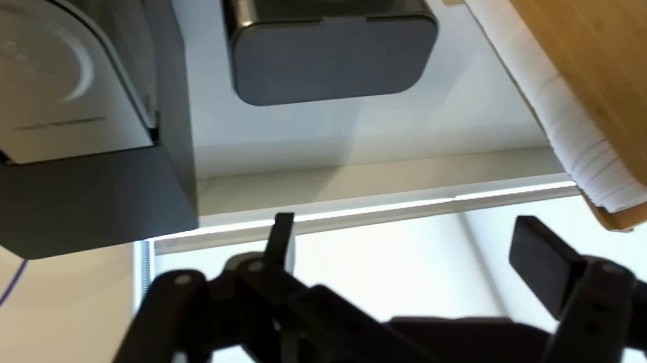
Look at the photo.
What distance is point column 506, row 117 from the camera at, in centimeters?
~106.0 centimeters
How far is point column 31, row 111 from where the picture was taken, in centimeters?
~29.9 centimeters
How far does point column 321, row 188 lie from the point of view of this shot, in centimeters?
~104.7 centimeters
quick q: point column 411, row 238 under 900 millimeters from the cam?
no
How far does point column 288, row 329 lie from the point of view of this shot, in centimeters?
~9.3 centimeters
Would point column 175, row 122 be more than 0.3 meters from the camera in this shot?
yes
